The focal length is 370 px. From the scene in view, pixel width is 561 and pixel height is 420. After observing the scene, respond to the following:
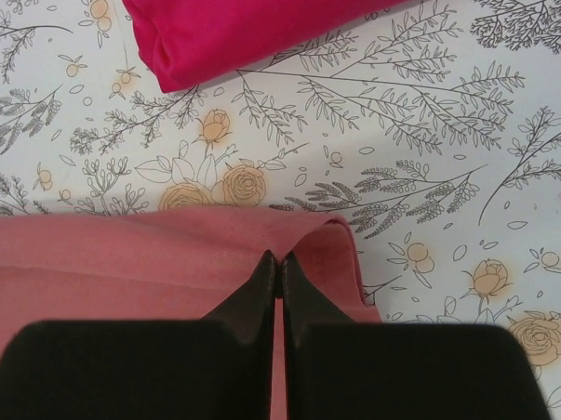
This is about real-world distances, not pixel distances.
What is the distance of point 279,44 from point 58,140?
0.535 ft

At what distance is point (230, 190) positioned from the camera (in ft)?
0.714

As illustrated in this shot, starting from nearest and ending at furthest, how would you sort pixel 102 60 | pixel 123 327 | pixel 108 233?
pixel 123 327 < pixel 108 233 < pixel 102 60

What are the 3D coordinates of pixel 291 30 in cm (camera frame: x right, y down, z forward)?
(0.6, -9.0, 18.2)

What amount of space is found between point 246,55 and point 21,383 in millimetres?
184

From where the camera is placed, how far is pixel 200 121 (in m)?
0.218

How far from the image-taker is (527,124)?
178 mm

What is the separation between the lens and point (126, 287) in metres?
0.215

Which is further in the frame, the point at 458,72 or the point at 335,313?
the point at 458,72

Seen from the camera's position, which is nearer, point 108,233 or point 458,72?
point 458,72

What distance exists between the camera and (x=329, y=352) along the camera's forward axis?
3.2cm

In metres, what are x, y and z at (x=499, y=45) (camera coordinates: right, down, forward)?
(0.108, -0.081, 0.178)

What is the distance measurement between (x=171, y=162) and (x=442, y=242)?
0.163 meters

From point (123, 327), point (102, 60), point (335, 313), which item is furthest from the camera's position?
point (102, 60)

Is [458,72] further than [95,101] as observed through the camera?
No

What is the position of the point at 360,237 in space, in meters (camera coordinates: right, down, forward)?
(0.044, 0.015, 0.202)

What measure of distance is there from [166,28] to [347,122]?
0.357 ft

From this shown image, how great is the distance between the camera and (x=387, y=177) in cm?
19.6

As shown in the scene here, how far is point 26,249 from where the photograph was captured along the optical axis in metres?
0.227

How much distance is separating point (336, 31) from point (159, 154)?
0.126 metres

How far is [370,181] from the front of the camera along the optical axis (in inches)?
7.80

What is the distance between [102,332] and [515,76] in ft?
0.689

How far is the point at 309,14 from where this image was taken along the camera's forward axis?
178mm
